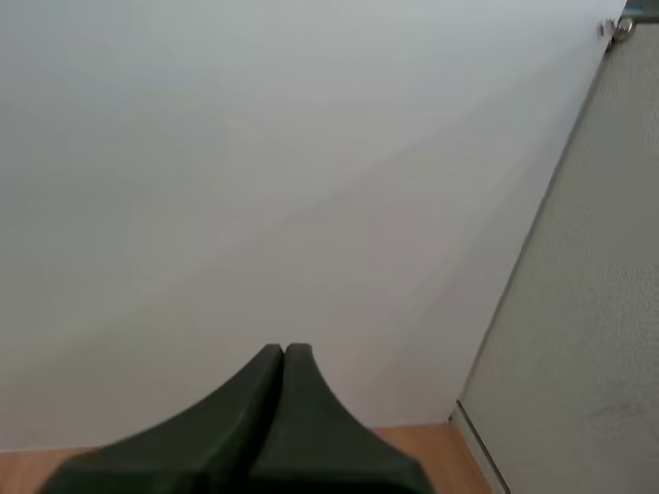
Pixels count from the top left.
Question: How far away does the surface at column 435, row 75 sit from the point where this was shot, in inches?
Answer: The z-distance from the camera to the surface at column 435, row 75 is 15.7 in.

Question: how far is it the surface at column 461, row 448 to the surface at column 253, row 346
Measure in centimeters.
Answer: In the real scene, the surface at column 461, row 448 and the surface at column 253, row 346 are separated by 40.3 cm, point to point.

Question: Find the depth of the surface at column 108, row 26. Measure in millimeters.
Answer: From where the picture was taken, the surface at column 108, row 26 is about 328 mm away.

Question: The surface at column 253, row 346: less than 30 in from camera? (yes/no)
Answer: Yes

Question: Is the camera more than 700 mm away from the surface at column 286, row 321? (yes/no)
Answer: No

